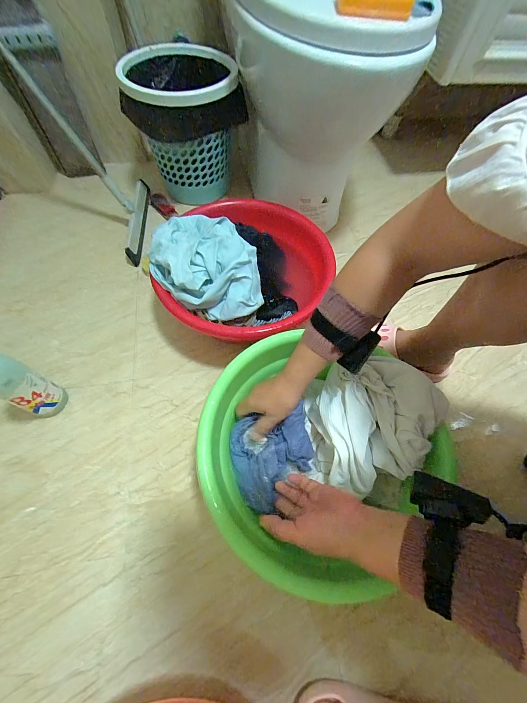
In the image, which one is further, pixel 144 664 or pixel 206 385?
pixel 206 385

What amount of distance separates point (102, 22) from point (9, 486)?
992mm

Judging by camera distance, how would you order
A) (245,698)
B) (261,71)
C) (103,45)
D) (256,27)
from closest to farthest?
(245,698)
(256,27)
(261,71)
(103,45)

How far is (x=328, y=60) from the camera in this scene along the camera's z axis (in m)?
0.423

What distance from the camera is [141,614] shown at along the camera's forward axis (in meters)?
0.412

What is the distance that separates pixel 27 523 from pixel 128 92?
2.748 feet

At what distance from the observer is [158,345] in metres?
0.621

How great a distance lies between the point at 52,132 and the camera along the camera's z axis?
765mm

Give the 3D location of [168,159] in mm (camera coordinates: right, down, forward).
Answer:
(-237, -476, 710)

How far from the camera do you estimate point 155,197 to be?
0.800m

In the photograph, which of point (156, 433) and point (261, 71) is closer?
point (156, 433)

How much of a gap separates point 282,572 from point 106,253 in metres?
0.777

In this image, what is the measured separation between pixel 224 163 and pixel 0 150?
56.4cm

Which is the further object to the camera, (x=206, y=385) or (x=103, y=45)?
(x=103, y=45)

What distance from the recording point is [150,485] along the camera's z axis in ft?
1.611

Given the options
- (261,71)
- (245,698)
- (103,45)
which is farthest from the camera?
(103,45)

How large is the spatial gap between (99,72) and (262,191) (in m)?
0.505

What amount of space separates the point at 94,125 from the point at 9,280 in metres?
0.483

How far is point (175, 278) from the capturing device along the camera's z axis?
0.488 m

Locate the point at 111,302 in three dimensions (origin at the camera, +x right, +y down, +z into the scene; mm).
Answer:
(-353, -115, 664)

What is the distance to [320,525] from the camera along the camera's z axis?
330 mm

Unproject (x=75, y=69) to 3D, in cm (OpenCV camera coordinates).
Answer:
(-48.3, -72.3, 73.3)

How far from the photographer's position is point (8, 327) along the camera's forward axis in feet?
1.987
